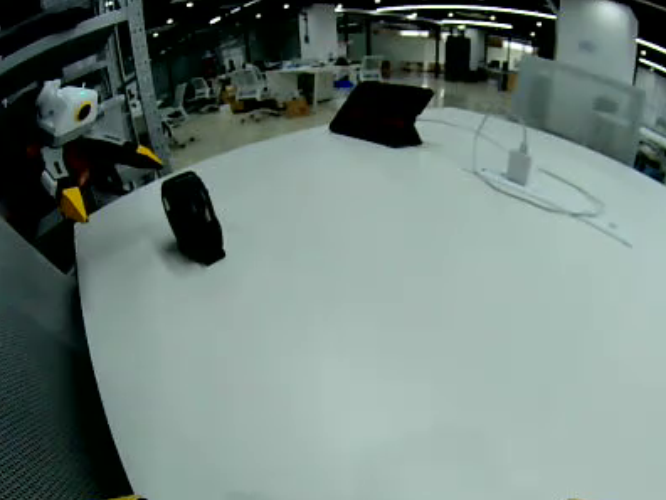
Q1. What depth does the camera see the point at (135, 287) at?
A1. 0.346 meters

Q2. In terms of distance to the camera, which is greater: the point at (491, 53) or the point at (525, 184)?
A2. the point at (491, 53)

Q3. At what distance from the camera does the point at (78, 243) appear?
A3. 0.477 meters

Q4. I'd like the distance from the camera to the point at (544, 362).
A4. 0.224 meters

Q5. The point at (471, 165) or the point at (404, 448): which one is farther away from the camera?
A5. the point at (471, 165)

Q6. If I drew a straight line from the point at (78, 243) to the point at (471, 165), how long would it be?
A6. 0.668 meters

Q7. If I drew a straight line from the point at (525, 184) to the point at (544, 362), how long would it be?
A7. 0.375 meters

